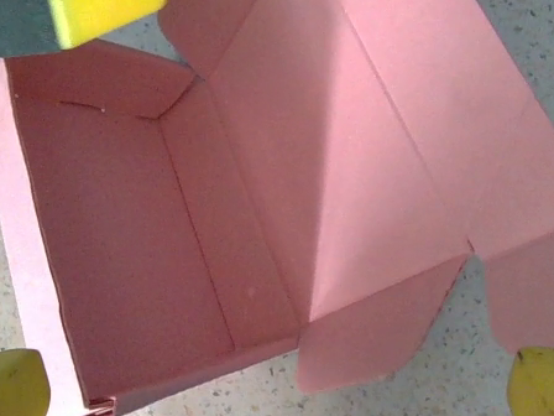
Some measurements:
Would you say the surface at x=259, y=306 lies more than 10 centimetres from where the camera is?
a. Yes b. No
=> a
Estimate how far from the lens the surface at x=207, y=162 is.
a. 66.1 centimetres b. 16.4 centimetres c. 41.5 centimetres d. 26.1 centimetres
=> d
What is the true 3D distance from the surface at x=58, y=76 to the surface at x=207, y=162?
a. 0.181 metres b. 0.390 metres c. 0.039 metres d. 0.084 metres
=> d
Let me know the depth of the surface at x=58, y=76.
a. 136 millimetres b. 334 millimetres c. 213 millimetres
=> c
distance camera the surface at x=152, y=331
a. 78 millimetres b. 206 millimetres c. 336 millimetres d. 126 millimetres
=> b
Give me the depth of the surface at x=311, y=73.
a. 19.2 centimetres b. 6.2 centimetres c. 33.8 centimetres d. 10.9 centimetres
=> a
